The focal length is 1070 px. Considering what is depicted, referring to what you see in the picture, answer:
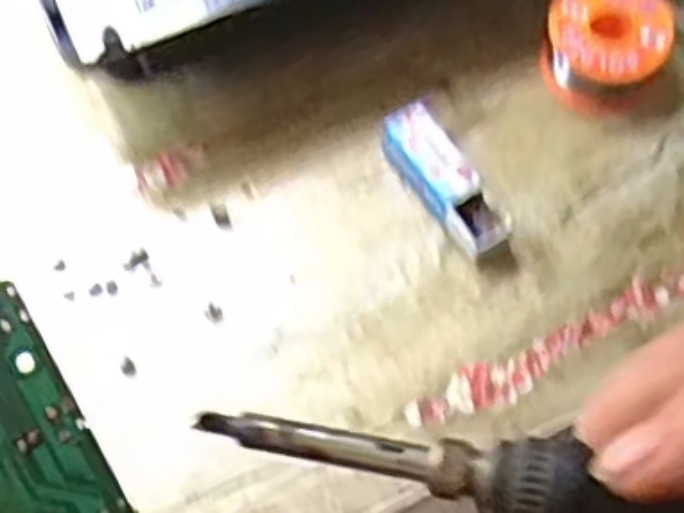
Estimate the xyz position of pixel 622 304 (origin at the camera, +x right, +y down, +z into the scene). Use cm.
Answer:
(12.0, 2.1, 46.3)

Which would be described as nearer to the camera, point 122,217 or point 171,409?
point 171,409

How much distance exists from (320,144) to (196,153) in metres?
0.059

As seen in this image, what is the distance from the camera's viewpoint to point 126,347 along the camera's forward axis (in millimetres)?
457

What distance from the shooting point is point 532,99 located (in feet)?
1.670

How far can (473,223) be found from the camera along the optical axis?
47.3cm

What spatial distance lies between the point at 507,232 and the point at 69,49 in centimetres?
20.6

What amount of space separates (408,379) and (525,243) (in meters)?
0.083

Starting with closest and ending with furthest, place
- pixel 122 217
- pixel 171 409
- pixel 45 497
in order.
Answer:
pixel 45 497 < pixel 171 409 < pixel 122 217

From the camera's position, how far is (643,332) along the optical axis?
460mm

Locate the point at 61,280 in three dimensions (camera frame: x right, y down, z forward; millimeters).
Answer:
(-125, 11, 473)

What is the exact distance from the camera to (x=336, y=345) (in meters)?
0.460

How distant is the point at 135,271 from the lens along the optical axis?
475mm

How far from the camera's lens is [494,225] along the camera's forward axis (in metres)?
0.466

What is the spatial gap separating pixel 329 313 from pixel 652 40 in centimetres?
18.9

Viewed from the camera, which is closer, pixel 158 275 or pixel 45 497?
pixel 45 497

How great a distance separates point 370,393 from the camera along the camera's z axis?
447 mm

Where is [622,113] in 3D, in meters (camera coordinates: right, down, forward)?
(0.130, -0.066, 0.512)

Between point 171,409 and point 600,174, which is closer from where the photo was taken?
point 171,409

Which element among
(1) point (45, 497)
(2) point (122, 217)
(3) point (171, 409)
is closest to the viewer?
(1) point (45, 497)

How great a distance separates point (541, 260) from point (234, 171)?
14.6cm

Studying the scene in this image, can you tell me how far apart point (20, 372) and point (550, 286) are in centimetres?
28.7

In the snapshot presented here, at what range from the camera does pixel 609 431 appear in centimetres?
22.2
